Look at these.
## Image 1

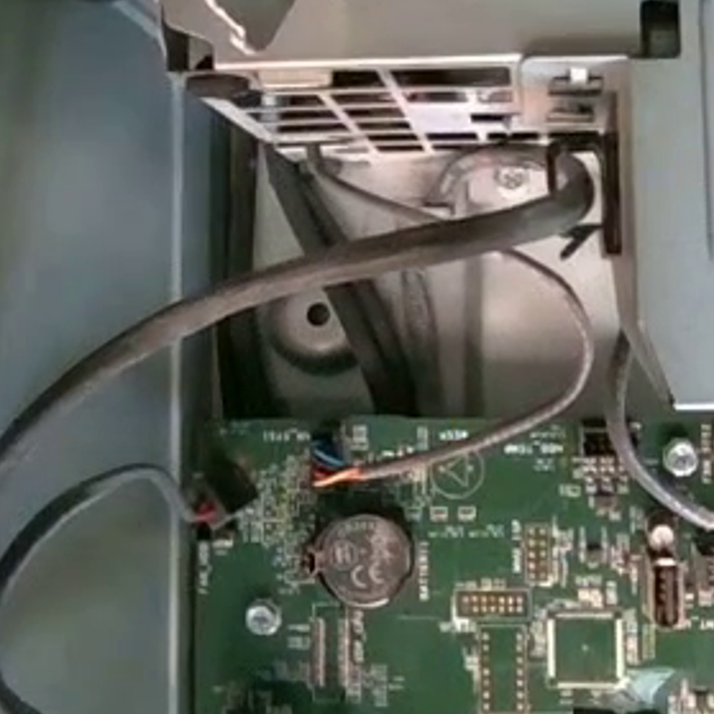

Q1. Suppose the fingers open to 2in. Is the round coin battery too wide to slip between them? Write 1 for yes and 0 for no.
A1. 0

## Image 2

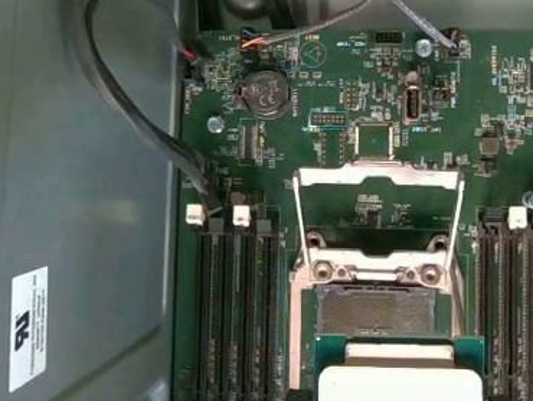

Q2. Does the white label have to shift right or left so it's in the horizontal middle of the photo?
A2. right

